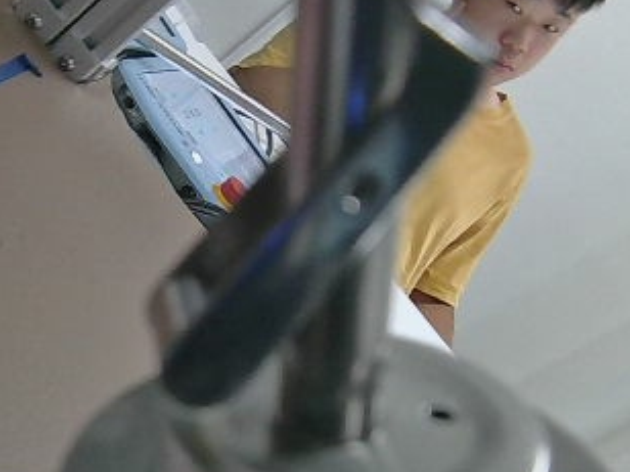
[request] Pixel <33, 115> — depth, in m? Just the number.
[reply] 0.543
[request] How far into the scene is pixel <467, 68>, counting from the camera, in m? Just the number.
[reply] 0.127
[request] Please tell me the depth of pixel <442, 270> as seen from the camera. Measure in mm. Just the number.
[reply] 1592
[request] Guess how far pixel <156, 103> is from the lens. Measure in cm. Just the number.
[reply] 92.9
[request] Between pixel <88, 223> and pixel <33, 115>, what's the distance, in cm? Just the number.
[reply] 7.6
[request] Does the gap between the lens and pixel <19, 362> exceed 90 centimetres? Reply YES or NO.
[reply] NO
